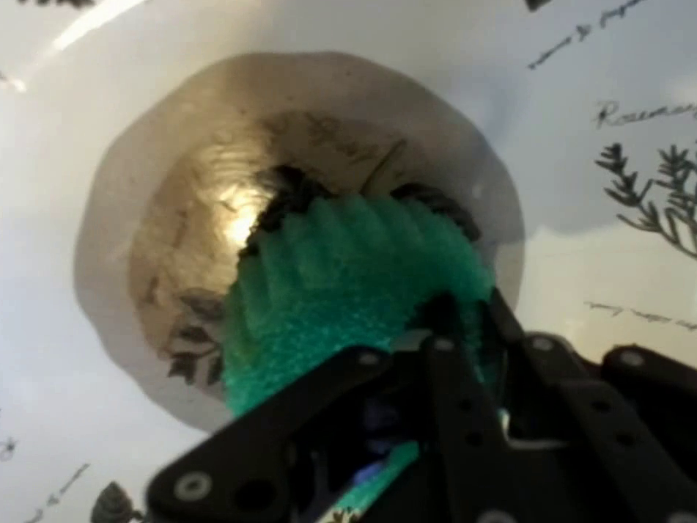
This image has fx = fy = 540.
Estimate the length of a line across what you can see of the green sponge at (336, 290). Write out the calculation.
True size ≈ 7.6 cm
Edges: (226, 321), (475, 252)
Size in pixels = √((475 - 226)² + (321 - 252)²) = 258 px
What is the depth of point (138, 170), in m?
0.164
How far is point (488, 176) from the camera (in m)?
0.174
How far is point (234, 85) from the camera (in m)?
0.156
